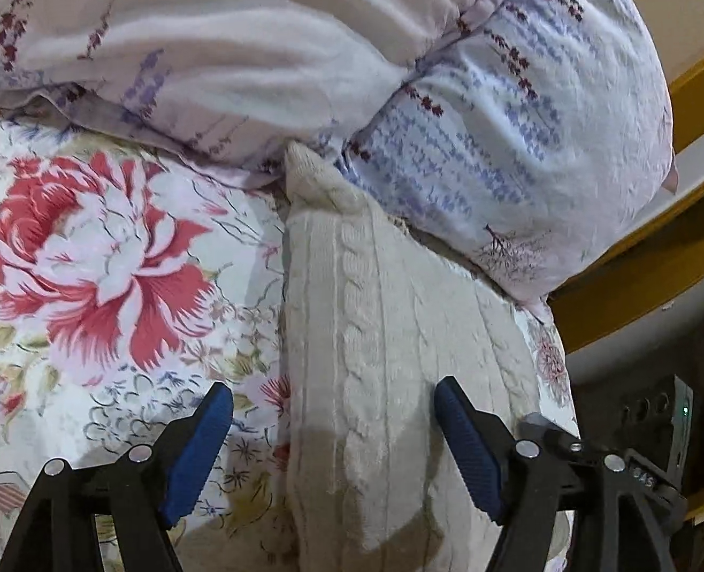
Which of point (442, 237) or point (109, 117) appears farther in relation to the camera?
point (442, 237)

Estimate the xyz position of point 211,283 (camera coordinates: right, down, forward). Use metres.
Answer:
(-0.066, -0.002, 0.146)

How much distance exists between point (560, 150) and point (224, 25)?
11.01 inches

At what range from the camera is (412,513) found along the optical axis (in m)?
0.094

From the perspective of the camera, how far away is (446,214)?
0.930 ft

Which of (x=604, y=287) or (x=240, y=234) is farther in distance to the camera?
(x=604, y=287)

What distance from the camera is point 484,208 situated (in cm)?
28.6

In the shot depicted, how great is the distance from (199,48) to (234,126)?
1.93 inches

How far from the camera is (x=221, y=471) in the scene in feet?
0.356

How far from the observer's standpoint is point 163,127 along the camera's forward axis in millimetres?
142

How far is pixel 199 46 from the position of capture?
112 mm

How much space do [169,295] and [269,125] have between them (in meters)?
0.103

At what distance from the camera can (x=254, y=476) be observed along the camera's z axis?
4.59 inches

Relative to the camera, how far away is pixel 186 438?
3.09 inches

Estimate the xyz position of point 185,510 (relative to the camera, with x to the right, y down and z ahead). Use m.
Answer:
(-0.043, 0.058, 0.063)

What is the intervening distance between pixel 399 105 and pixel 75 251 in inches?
9.20

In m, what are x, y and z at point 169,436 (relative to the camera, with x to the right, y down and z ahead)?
(-0.052, 0.043, 0.077)

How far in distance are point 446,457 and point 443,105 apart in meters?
0.232

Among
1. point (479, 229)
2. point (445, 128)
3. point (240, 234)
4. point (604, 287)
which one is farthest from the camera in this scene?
point (604, 287)

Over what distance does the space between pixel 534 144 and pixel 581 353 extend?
1661 millimetres

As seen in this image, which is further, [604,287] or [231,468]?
[604,287]

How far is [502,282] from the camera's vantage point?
0.390 meters

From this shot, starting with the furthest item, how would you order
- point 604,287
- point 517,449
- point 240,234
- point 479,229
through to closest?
point 604,287 → point 479,229 → point 240,234 → point 517,449
